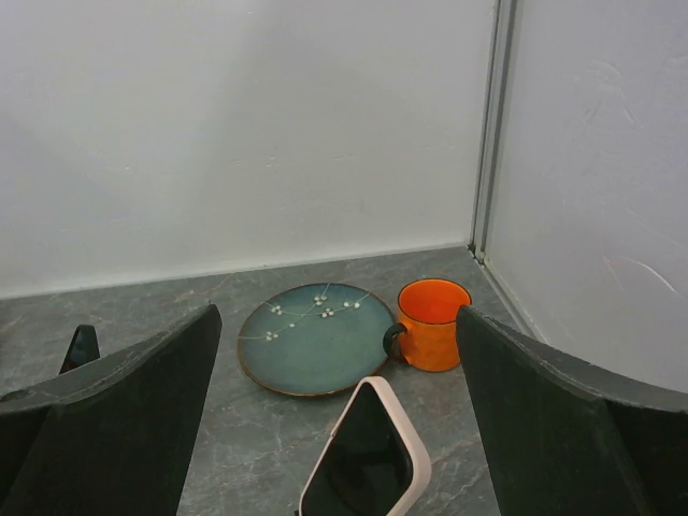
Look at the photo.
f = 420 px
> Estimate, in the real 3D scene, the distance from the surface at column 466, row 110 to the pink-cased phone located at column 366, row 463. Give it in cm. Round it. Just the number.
58
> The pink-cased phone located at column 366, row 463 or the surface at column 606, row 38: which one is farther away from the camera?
surface at column 606, row 38
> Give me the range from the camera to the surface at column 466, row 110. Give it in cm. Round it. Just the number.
67
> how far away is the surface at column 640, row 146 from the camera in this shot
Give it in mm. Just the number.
389
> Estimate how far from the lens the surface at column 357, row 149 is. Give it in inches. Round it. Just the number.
27
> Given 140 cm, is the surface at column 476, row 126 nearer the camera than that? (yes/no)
Yes
